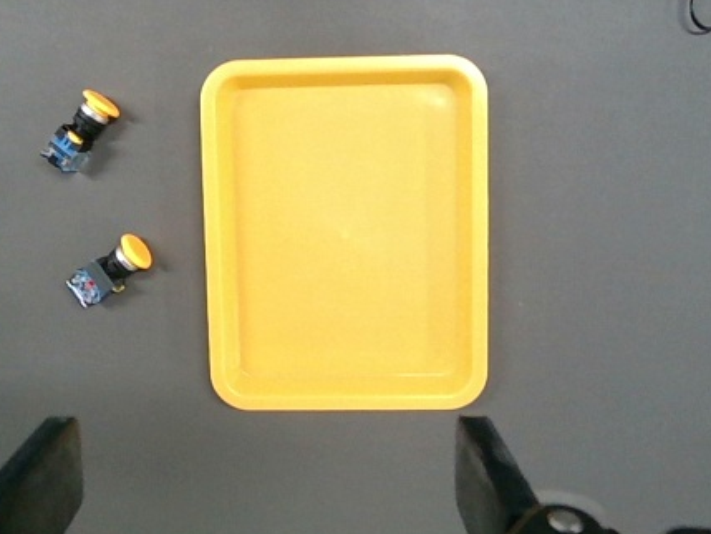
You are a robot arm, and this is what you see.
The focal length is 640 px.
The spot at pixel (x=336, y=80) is 16 mm above the table.
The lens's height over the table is 628 mm.
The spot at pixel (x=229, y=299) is 18 mm above the table.
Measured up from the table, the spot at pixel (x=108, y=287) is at 27 mm.
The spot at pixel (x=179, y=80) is 0 mm above the table.
